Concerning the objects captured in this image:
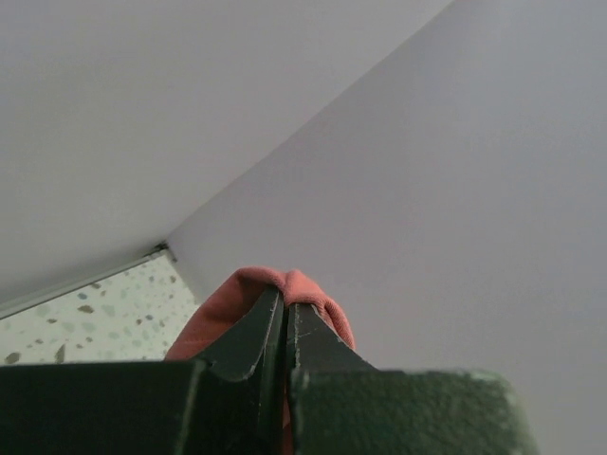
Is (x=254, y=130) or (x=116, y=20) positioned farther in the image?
(x=254, y=130)

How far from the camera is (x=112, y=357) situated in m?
0.619

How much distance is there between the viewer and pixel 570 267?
2.207 feet

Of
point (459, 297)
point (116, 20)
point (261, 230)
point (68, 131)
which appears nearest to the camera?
point (116, 20)

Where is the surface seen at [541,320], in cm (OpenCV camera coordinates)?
(44.6, 17.4, 70.4)

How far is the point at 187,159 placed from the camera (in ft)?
1.784

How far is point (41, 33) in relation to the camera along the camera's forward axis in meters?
0.230

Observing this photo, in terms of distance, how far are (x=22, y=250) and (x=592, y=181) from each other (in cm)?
88.1

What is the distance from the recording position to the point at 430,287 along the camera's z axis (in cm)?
74.8

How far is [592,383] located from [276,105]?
781mm

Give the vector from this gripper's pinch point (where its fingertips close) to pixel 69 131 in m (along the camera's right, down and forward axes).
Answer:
(-0.202, -0.112, 0.173)

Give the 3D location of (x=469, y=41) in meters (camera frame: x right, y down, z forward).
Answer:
(0.283, -0.335, 0.646)

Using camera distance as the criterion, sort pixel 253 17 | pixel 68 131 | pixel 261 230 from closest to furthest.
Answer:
pixel 68 131
pixel 253 17
pixel 261 230

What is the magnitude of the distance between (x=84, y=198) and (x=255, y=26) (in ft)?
0.939

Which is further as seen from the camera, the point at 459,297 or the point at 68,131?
the point at 459,297

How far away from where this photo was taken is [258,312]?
10.8 cm

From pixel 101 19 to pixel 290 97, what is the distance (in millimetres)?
358

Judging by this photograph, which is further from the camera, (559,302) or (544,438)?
(544,438)

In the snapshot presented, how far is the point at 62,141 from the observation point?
1.071ft

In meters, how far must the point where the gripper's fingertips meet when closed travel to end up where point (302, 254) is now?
0.660

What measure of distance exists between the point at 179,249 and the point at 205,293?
0.400 ft

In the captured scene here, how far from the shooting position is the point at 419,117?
27.21 inches

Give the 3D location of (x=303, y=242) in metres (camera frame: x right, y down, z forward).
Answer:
(-0.014, 0.025, 0.801)

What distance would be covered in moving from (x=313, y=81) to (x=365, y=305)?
0.462m

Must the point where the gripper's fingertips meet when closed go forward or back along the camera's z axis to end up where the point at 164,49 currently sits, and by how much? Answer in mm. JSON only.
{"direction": "forward", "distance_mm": 166}

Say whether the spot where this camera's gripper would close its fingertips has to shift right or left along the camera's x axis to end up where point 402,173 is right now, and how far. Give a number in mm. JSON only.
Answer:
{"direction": "right", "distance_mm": 189}

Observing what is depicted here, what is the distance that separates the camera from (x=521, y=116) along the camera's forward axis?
647 mm
